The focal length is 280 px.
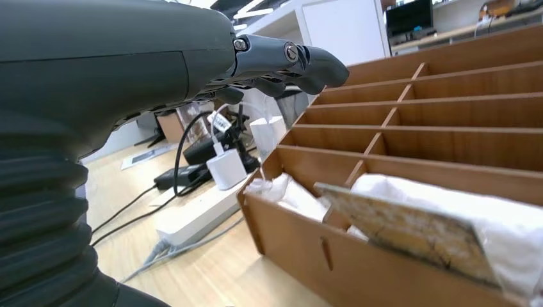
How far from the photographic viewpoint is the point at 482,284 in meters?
0.096

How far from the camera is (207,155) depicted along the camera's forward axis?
1.920 feet
